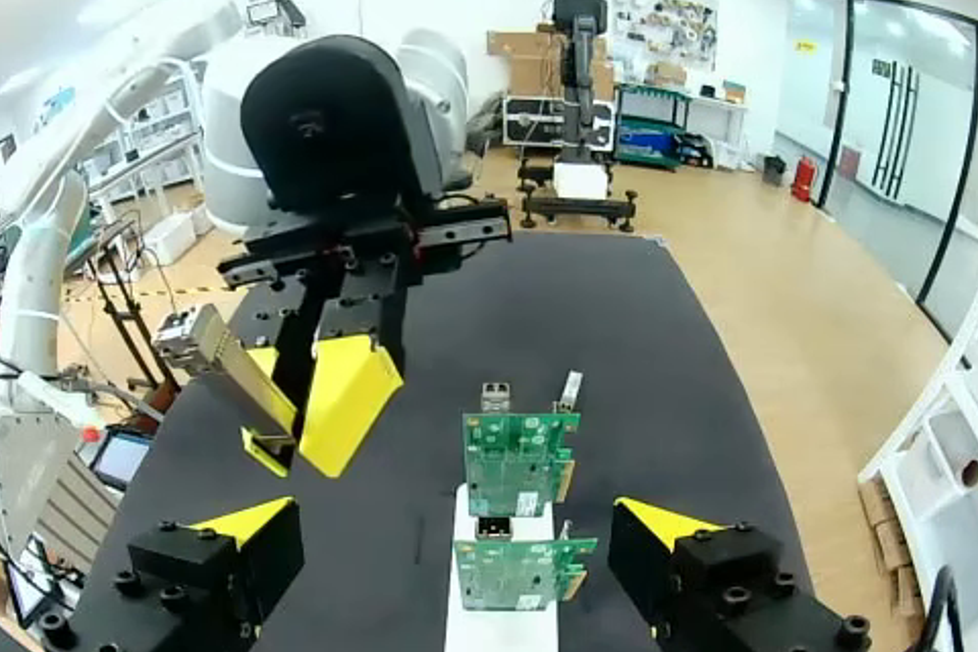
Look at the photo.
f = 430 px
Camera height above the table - 12.9 inches
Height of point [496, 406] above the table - 5.8 inches
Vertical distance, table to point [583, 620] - 0.0 inches
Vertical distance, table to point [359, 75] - 12.5 inches
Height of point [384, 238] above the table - 10.1 inches
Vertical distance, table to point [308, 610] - 0.0 inches
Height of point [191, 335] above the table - 11.1 inches
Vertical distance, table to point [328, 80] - 12.5 inches
